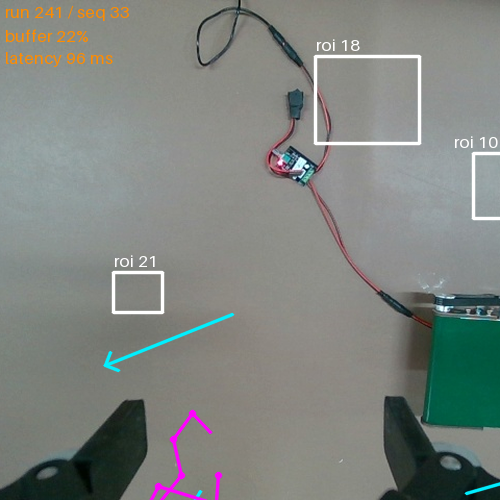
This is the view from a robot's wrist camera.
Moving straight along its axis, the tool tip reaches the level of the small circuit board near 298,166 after 41.5 centimetres.
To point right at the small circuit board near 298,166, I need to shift 1.7 centimetres to the right and 15.0 centimetres up.
